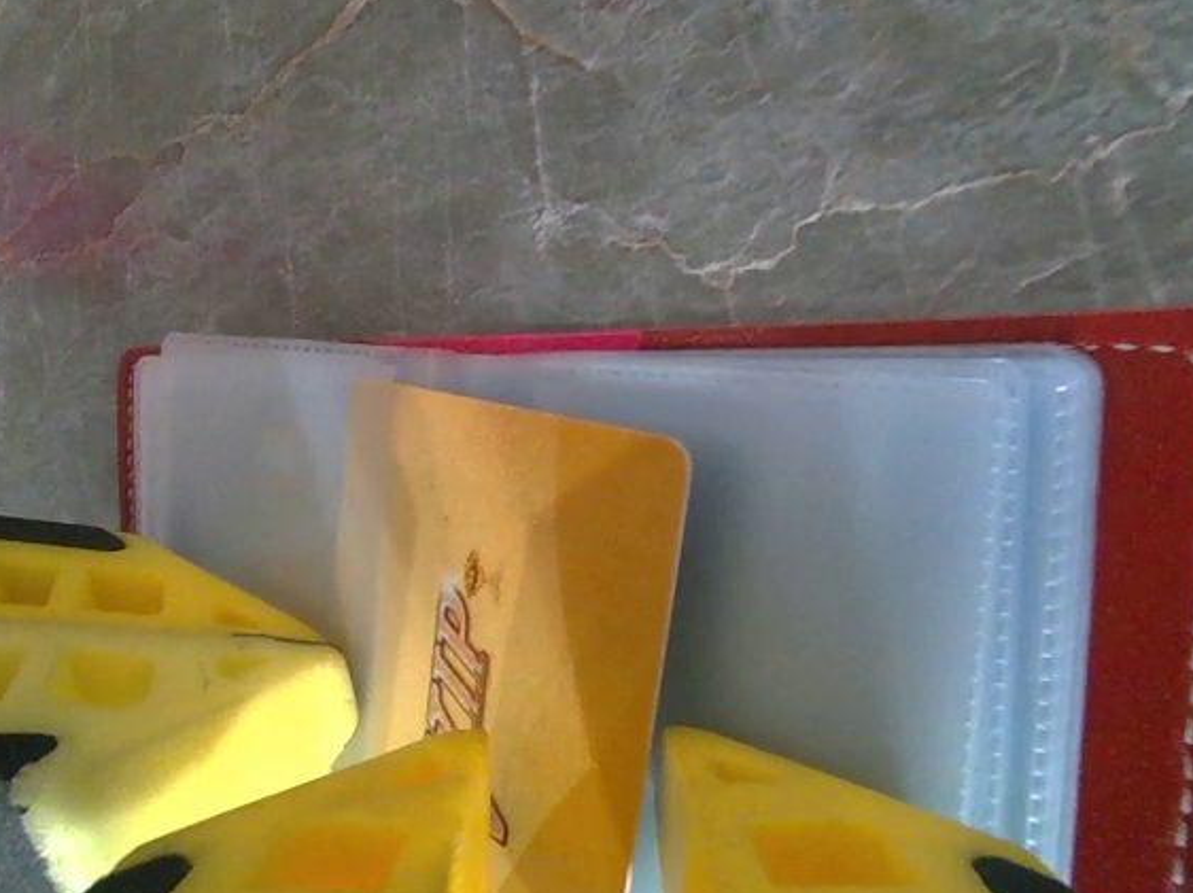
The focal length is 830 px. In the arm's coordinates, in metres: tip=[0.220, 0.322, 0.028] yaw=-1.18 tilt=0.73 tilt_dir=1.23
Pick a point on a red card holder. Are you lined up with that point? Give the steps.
Red card holder: at (1164, 766)
Going straight down, the gripper lands at: (578, 769)
Error right in the picture ≈ 0.055 m
Error up in the picture ≈ 0.009 m
Picture right, in the arm's axes = (cos(yaw), sin(yaw)) = (cos(-1.18), sin(-1.18)) = (0.381, -0.925)
Picture up, in the arm's axes = (-sin(yaw), cos(yaw)) = (0.925, 0.381)
Move = error right * picture right + error up * picture up = 0.055 * (0.381, -0.925) + 0.009 * (0.925, 0.381) = (0.029, -0.047) m
New position = tip + move = (0.220, 0.322) + (0.029, -0.047) = (0.249, 0.275) m
Distance to move = sqrt(0.029^2 + (-0.047)^2) = 0.055 m
Lined up (within 0.02 m)? 0.055 >= 0.02, so no
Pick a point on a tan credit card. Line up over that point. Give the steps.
Tan credit card: at (512, 533)
Going straight down, the gripper lands at: (578, 769)
Error right in the picture ≈ -0.006 m
Error up in the picture ≈ 0.026 m
Picture right, in the arm's axes = (cos(yaw), sin(yaw)) = (cos(-1.18), sin(-1.18)) = (0.381, -0.925)
Picture up, in the arm's axes = (-sin(yaw), cos(yaw)) = (0.925, 0.381)
Move = error right * picture right + error up * picture up = -0.006 * (0.381, -0.925) + 0.026 * (0.925, 0.381) = (0.022, 0.015) m
New position = tip + move = (0.220, 0.322) + (0.022, 0.015) = (0.242, 0.337) m
Distance to move = sqrt(0.022^2 + 0.015^2) = 0.027 m
Lined up before the move (within 0.02 m)? 0.027 >= 0.02, so no
